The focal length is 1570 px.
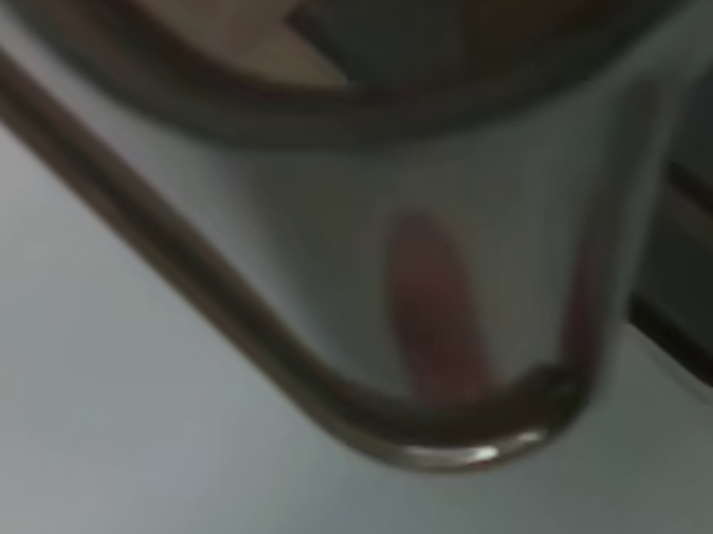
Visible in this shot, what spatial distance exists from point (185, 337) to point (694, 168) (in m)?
0.151

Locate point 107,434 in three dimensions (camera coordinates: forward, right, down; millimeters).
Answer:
(348, -56, 37)

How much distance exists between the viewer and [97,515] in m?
0.345

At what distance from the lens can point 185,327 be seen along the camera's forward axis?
1.154 ft

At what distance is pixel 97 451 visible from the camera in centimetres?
34.8

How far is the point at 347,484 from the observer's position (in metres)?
0.342

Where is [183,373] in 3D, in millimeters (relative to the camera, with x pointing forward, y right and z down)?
(350, -39, 24)

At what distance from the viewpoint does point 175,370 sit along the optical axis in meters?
0.350

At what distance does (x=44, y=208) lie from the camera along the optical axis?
14.09 inches

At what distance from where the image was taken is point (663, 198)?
0.246 meters

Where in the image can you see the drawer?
(423, 368)

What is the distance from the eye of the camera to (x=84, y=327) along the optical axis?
35.3 cm
